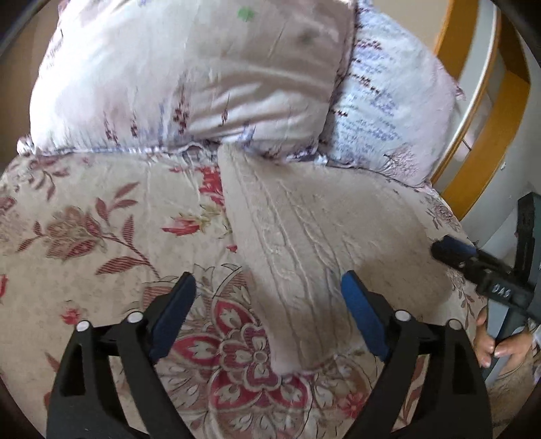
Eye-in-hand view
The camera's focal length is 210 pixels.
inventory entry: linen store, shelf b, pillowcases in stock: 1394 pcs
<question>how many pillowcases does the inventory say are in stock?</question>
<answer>1394 pcs</answer>
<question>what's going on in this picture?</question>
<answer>a black gripper is open over a bed with a floral sheet, two patterned pillows and a crumpled beige cloth, while a person's hand holds another black device at the right.</answer>
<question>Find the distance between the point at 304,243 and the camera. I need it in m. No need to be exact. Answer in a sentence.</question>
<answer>The depth of the point at 304,243 is 0.13 metres.</answer>
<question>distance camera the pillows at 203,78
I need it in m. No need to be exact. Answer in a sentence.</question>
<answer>From where the picture was taken, the pillows at 203,78 are about 0.19 metres away.</answer>
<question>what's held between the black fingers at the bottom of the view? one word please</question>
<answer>nothing</answer>
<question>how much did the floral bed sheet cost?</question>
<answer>i can't tell what the sheet cost from a photo.</answer>
